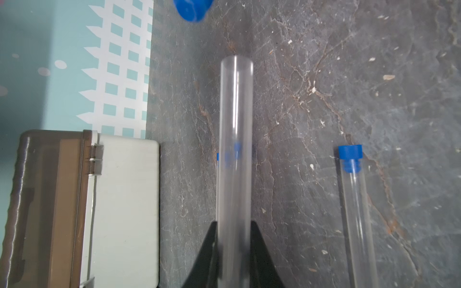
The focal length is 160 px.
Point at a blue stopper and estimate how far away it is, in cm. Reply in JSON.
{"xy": [351, 153], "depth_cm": 12.6}
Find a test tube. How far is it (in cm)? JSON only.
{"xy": [354, 187], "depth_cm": 13.3}
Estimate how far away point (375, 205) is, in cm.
12.3
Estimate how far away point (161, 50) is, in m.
0.463
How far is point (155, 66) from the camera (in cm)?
48.7
